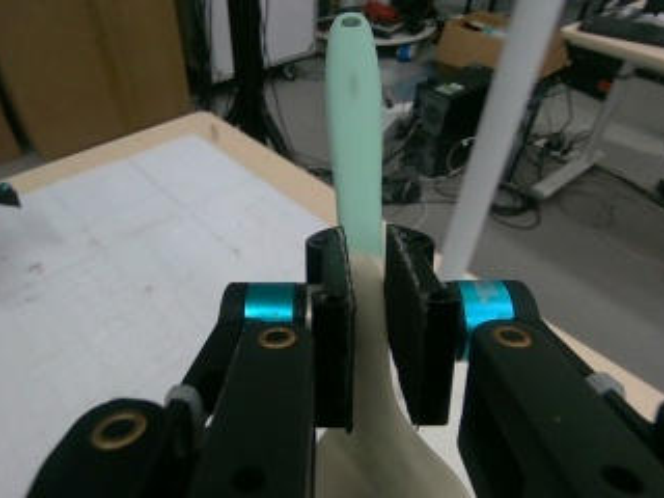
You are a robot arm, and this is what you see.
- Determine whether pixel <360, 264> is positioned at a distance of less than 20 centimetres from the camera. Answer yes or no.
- yes
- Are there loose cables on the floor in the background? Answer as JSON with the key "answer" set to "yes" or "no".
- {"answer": "yes"}
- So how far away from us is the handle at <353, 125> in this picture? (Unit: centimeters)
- 14 centimetres
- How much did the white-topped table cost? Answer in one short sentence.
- The photo doesn't show what the table cost, so I can't tell.
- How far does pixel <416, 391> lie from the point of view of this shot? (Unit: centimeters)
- 8 centimetres
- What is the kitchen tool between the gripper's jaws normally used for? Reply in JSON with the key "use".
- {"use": "stirring, scraping or turning food"}
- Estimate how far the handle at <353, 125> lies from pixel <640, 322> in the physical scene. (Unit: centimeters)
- 158 centimetres
